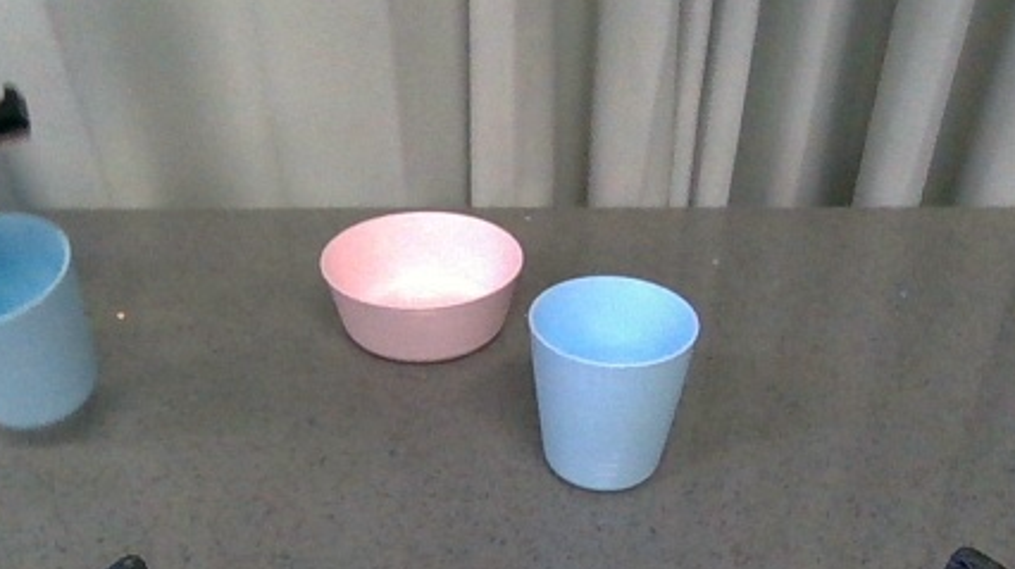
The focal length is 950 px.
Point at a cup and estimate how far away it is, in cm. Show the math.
Location: (615, 336)
Edges: (614, 277), (614, 489)
Apparent size = 489 − 277 = 212 px
Physical size ≈ 10.4 cm
Distance from the camera = focal length × physical size / apparent size = 950 × 10.4 / 212 = 46.6 cm
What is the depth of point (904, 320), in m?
0.60
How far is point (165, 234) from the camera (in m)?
0.71
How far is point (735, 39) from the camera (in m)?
0.65
